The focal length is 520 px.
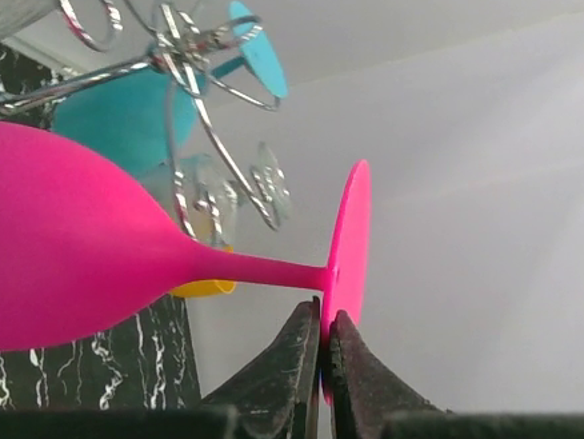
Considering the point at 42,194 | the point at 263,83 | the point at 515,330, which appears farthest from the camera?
the point at 515,330

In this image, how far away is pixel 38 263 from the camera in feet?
0.495

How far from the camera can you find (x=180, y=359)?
0.833 metres

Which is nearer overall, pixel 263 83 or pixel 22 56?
pixel 263 83

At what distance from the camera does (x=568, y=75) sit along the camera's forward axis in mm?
802

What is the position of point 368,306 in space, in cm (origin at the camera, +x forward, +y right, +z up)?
(84.5, 12.6, -14.2)

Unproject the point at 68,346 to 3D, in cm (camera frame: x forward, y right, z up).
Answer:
(61.2, -25.7, -14.7)

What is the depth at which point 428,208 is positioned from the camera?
834 mm

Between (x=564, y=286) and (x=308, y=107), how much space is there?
516 mm

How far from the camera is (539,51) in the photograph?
824 millimetres

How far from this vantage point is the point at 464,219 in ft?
2.668

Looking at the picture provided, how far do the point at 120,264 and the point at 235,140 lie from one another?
0.832m

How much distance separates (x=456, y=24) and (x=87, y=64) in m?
0.557

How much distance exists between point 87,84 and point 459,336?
0.645 m

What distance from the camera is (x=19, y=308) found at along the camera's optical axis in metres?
0.152

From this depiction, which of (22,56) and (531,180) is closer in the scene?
(22,56)

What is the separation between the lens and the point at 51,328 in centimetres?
15.8

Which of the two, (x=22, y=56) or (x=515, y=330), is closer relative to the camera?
(x=22, y=56)

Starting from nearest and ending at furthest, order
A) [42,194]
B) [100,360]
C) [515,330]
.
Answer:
[42,194] < [100,360] < [515,330]

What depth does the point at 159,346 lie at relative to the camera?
2.584 feet

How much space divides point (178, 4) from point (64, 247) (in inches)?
24.14

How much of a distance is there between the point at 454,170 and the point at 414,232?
0.393 feet

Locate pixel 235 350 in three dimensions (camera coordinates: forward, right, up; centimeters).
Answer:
(90.2, -9.7, -22.6)
